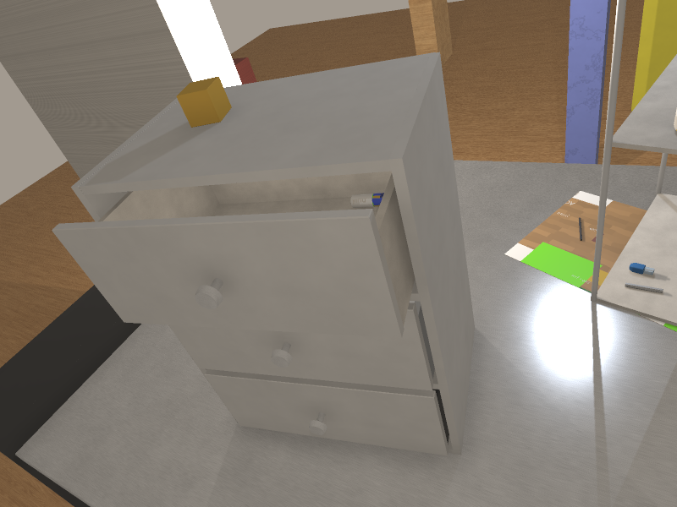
Distance of the cube at 204,101 from the lens?
=> 587 millimeters.
If you stretched a string from the plug at 641,269 straight to the cube at 204,101, how long would it be?
=> 797 millimeters.
Depth reading at the plug at 641,269?
=> 875 millimeters.
Tell me by how much pixel 663,320 is farther from the camera than pixel 255,140.
=> 275 millimeters.
i need the depth for pixel 46,403
=> 993 millimeters.
What distance is pixel 184,498 from the camera at?
=> 784 millimeters.
